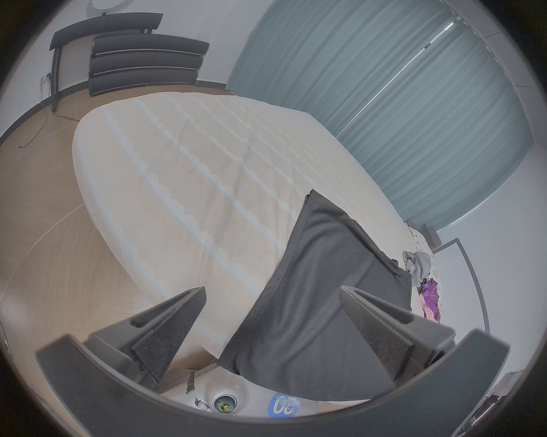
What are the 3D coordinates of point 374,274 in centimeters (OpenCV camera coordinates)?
(27.6, 15.1, 33.8)

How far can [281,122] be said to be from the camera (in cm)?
55.5

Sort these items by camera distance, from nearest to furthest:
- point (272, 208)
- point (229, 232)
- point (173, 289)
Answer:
point (173, 289), point (229, 232), point (272, 208)

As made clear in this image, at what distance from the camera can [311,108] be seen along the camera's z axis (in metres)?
1.345

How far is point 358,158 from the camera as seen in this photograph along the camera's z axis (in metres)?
1.384

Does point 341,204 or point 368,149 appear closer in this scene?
point 341,204

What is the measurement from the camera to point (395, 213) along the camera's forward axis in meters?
1.061

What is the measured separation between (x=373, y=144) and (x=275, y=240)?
1.631m

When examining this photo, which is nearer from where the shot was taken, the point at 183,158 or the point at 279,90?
the point at 183,158

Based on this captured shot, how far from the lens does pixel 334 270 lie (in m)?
0.259

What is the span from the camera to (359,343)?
0.653 ft

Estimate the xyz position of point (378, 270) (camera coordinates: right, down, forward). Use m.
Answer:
(0.303, 0.151, 0.358)

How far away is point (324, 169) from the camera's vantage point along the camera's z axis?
0.496 meters

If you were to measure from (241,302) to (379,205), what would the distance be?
3.032ft

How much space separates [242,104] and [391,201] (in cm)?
179.0

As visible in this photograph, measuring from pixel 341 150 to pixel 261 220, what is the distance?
99.3 centimetres

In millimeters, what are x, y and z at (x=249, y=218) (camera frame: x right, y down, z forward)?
(-36, -1, 223)

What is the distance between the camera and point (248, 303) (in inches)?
6.38

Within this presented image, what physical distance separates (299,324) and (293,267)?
0.083m

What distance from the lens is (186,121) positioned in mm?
251

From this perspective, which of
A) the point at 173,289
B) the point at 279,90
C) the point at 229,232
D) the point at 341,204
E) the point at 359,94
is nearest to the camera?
the point at 173,289

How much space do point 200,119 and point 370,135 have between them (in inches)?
62.69

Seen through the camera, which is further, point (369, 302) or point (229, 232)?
point (229, 232)
